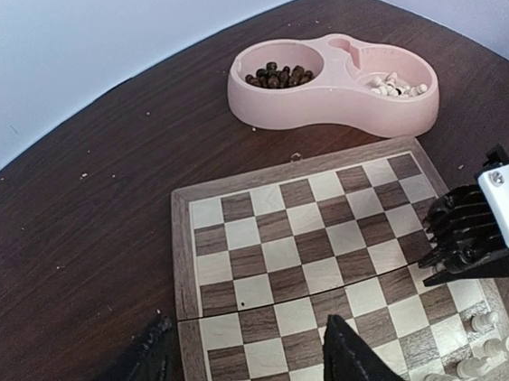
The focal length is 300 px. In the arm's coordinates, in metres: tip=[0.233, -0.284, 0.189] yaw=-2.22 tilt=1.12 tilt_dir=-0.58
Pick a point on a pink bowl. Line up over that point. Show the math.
Pink bowl: pixel (344, 62)
Where the gripper would land: (275, 361)
Error right in the picture ≈ 0.117 m
Error up in the picture ≈ 0.340 m
Picture right, in the arm's axes = (cos(yaw), sin(yaw)) = (cos(-2.22), sin(-2.22)) = (-0.605, -0.797)
Picture up, in the arm's axes = (-sin(yaw), cos(yaw)) = (0.797, -0.605)
Move = error right × picture right + error up × picture up = 0.117 × (-0.605, -0.797) + 0.340 × (0.797, -0.605) = (0.200, -0.299) m
New position = tip + move = (0.233, -0.284) + (0.200, -0.299) = (0.433, -0.583) m
Length of the move = √(0.200² + (-0.299)²) = 0.360 m
Lined up before moving (within 0.02 m)? 0.360 ≥ 0.02, so no
